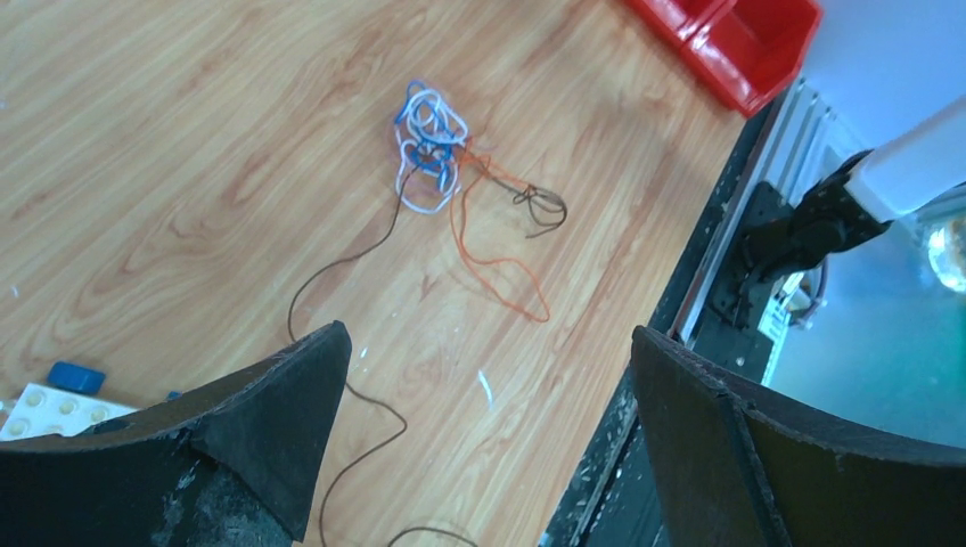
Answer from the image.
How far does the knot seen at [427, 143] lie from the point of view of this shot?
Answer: Along the camera's viewing axis, the knot seen at [427, 143] is 16.4 inches out.
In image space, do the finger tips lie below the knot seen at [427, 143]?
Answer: Yes.
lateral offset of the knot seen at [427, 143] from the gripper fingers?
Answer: The off-center distance of the knot seen at [427, 143] from the gripper centerline is 2.1 inches to the left.
